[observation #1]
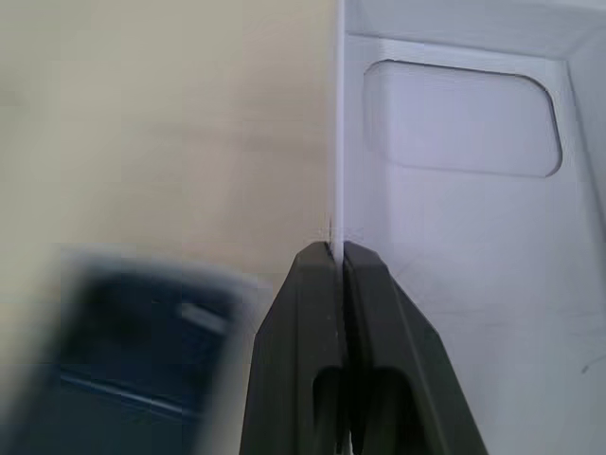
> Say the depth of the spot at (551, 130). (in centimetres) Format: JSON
{"value_cm": 15.2}
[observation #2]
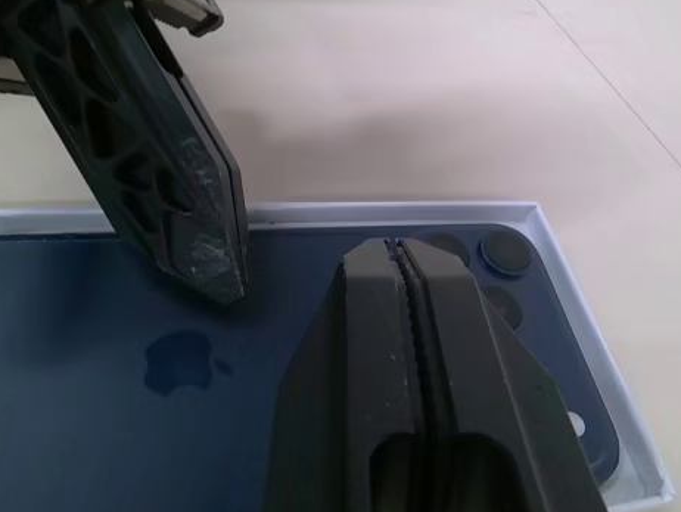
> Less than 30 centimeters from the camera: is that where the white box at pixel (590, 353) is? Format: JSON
{"value": true}
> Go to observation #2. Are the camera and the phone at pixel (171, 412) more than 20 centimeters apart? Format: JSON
{"value": false}
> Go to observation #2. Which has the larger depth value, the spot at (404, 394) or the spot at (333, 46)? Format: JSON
{"value": "spot at (333, 46)"}
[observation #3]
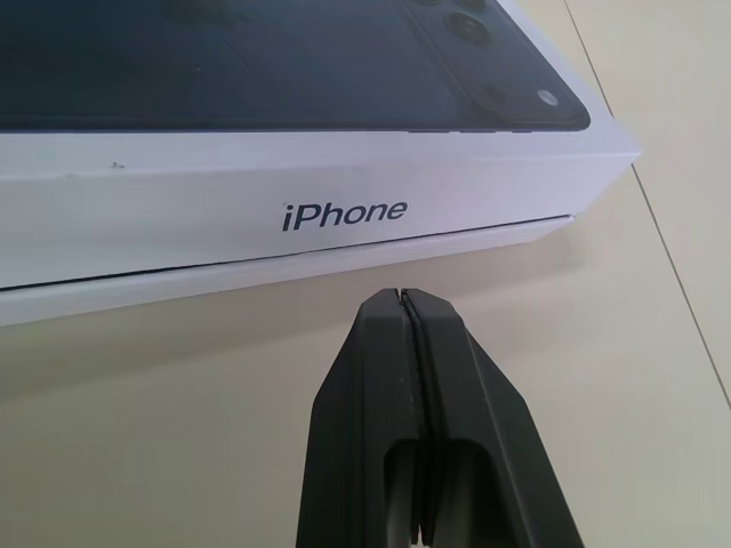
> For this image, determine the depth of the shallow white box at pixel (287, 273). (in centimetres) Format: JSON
{"value_cm": 12.6}
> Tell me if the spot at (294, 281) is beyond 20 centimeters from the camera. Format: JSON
{"value": false}
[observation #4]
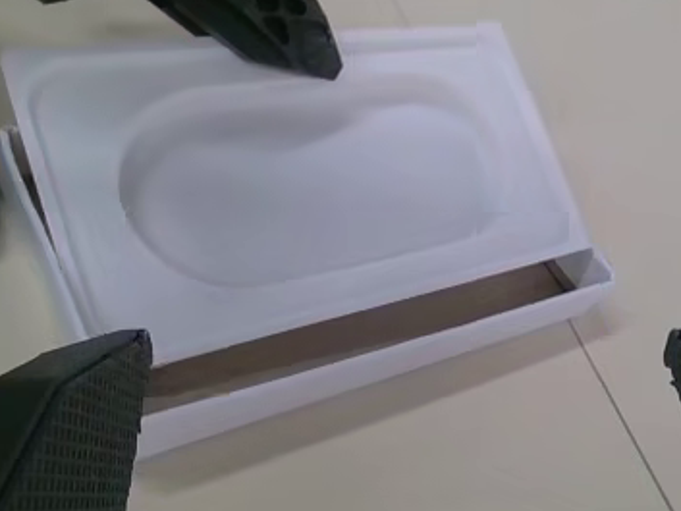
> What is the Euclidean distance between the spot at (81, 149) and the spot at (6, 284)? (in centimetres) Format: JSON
{"value_cm": 4.1}
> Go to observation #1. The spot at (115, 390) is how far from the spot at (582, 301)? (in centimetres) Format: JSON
{"value_cm": 16.8}
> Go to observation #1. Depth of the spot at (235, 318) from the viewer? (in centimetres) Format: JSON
{"value_cm": 14.1}
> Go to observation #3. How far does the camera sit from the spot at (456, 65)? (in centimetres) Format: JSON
{"value_cm": 12.8}
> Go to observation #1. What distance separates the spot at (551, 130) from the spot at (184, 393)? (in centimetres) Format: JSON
{"value_cm": 17.7}
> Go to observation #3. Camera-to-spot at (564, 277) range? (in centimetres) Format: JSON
{"value_cm": 17.0}
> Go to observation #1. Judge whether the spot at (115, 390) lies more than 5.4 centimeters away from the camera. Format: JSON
{"value": true}
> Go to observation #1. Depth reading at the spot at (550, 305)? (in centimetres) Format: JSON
{"value_cm": 12.3}
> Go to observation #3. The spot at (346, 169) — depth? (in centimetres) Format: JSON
{"value_cm": 9.5}
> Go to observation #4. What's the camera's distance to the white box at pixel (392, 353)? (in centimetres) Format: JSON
{"value_cm": 21.0}
